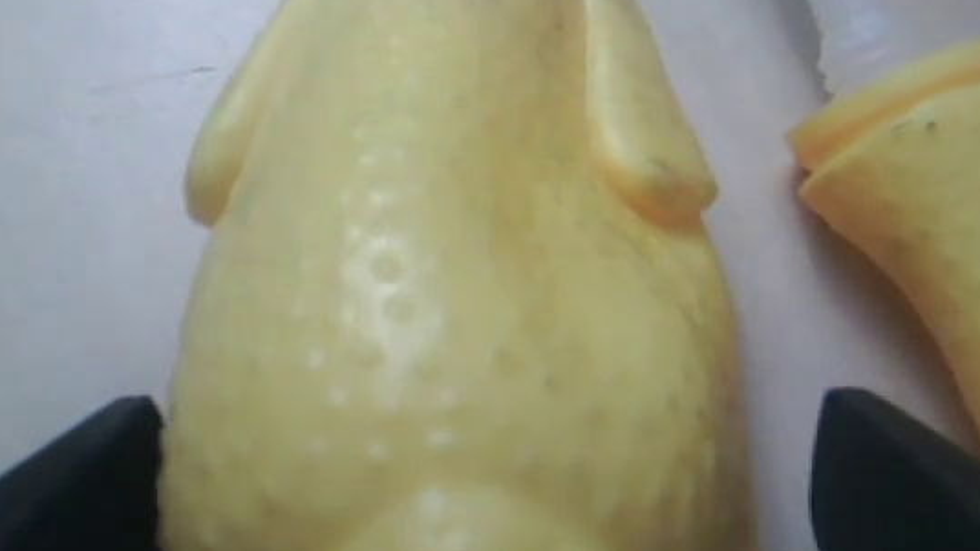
[INFO] distance from camera to the small chicken located at x=456, y=469 (centimetres): 7.9
[INFO] hand lateral shift for the small chicken located at x=456, y=469 (centimetres): left 0.5
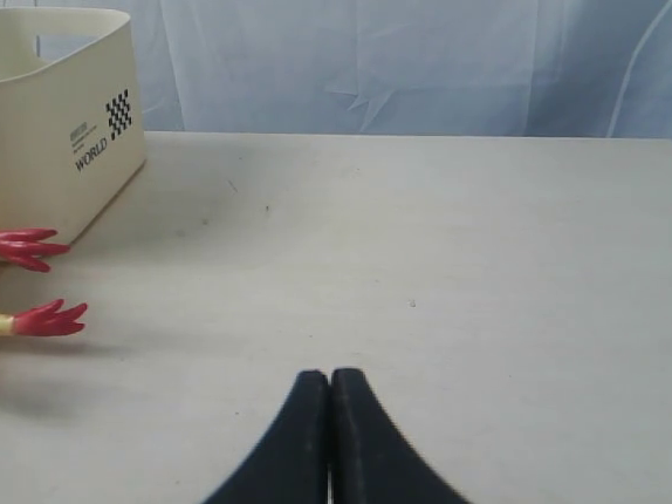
[INFO] distance from camera to the small chicken located at x=22, y=246 (centimetres): 33.8
[INFO] hand lateral shift for the small chicken located at x=22, y=246 (centimetres): left 17.7
